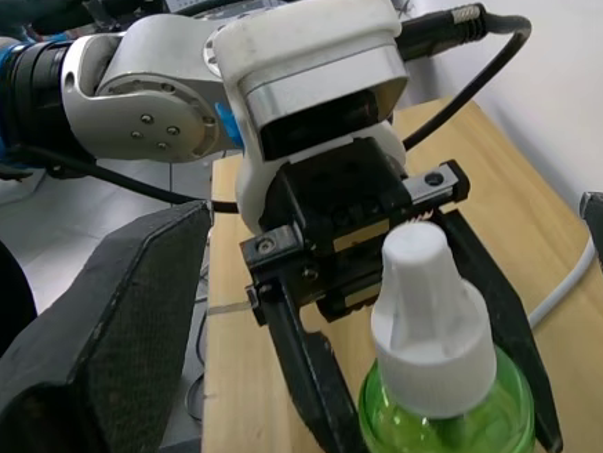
1. Give your best guess for how wide the white ribbed cap seen at [431, 328] is. Measure in centimeters. Answer in JSON.
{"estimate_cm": 2.5}
2. Checking: how far is the bottle seen at [446, 406] from my camera right now in centimeters? Answer in JSON.
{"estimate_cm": 11.8}
3. Estimate the actual length of the white ribbed cap seen at [431, 328]. Measure in centimeters. Answer in JSON.
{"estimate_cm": 4.4}
4. Depth reading at the white ribbed cap seen at [431, 328] in centimeters? Answer in JSON.
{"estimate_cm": 11.3}
